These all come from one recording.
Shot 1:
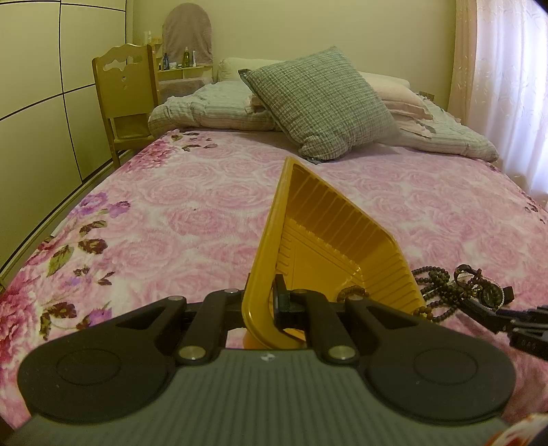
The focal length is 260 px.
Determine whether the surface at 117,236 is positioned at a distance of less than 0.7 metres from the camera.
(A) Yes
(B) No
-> A
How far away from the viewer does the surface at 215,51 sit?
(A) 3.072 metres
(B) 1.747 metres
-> B
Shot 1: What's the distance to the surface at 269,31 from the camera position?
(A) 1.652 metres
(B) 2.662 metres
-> A
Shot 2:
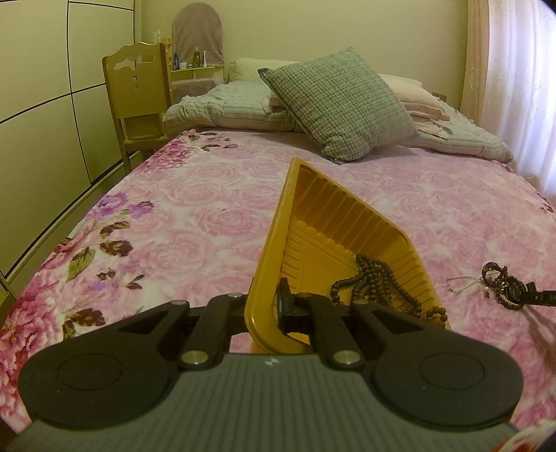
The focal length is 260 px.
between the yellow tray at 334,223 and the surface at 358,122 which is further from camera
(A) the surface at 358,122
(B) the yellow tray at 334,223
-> A
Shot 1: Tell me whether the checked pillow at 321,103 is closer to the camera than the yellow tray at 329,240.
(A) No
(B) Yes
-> A
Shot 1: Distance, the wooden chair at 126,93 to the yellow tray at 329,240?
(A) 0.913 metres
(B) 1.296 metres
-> B
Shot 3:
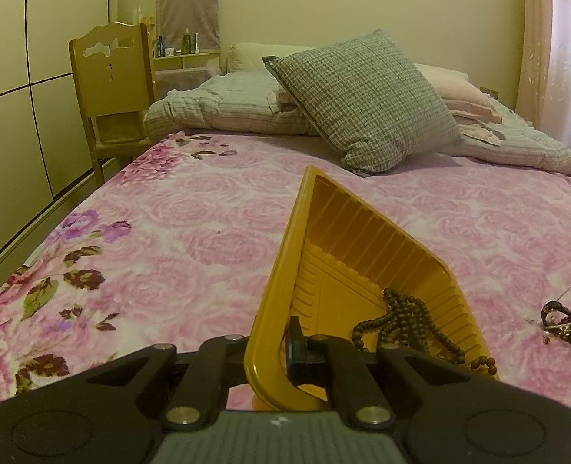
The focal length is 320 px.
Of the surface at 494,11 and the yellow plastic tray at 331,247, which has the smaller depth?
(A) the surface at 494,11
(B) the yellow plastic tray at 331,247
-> B
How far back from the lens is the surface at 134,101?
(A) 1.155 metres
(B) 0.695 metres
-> A
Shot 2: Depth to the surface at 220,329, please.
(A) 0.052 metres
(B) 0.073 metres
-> B
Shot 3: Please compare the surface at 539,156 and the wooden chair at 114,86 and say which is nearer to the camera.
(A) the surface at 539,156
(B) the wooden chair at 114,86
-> A
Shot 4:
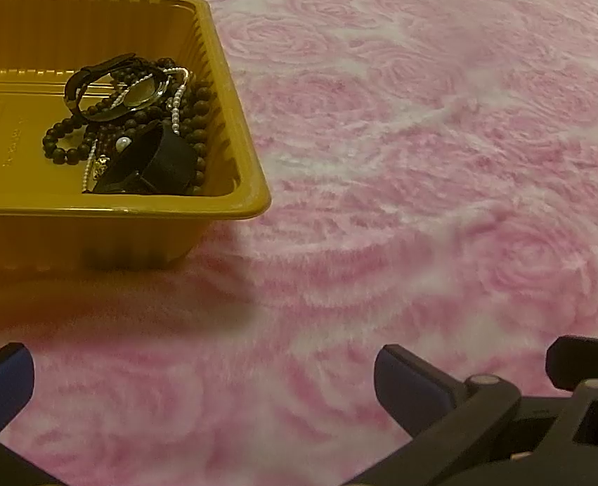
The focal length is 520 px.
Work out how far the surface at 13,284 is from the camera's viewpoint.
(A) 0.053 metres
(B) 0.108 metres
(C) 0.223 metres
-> C
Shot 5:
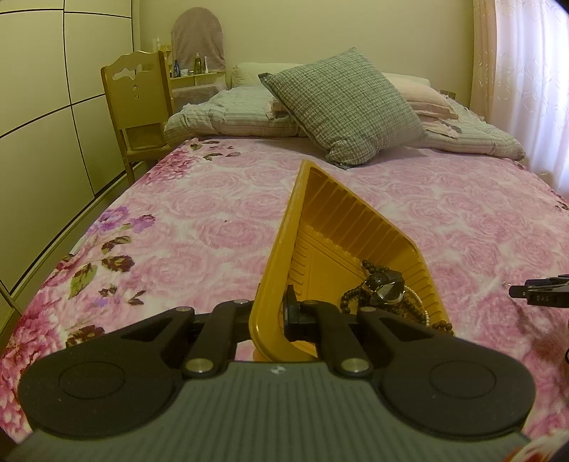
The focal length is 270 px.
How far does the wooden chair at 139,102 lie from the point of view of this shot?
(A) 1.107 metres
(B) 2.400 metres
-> A
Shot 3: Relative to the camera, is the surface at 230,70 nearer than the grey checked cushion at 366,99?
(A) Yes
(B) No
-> B
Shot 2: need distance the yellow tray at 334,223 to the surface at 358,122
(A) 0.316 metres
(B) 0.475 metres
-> B
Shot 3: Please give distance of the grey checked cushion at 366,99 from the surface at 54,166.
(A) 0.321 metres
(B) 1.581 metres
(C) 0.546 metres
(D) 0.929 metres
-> B
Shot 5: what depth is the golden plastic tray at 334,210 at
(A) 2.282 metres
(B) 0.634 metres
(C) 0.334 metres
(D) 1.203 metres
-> C
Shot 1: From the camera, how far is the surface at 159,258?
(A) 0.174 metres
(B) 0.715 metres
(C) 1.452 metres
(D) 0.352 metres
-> D
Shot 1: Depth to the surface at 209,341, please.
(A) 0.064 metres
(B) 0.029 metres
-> A
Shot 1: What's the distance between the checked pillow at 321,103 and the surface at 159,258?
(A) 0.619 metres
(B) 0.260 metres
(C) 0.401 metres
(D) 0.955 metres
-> A
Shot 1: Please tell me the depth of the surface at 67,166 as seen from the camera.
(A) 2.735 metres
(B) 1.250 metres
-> B
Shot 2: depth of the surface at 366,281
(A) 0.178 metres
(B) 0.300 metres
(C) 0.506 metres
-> B
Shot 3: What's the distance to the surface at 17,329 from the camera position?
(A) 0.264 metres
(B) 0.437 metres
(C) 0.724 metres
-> A
